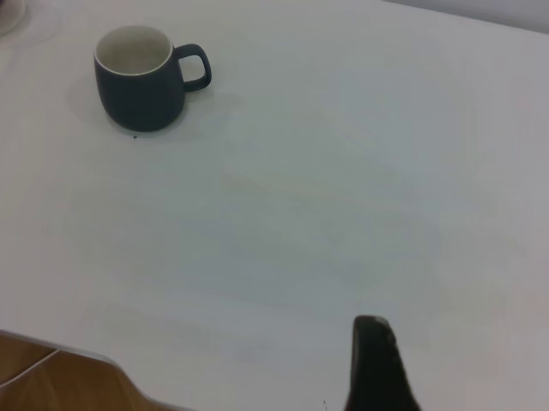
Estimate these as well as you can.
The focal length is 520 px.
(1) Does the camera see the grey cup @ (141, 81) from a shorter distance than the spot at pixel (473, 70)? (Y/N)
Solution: Y
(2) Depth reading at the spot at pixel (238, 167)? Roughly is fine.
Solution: It's roughly 58 centimetres from the lens.
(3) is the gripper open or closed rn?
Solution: I can't tell, since only one dark finger-like part is clearly in view.
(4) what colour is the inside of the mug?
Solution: The inside of the mug is off-white.
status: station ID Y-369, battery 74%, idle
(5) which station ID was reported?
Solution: Y-369
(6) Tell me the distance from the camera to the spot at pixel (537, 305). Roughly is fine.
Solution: I'd estimate 50 centimetres.
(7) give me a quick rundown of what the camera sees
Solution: A light-coloured tabletop fills most of the view, with a dark mug with a pale interior standing near the upper left. Part of a white object is cut off at the top-left corner, and a brown wooden surface shows at the lower left. A black object, probably part of the gripper, pokes in at the bottom edge.
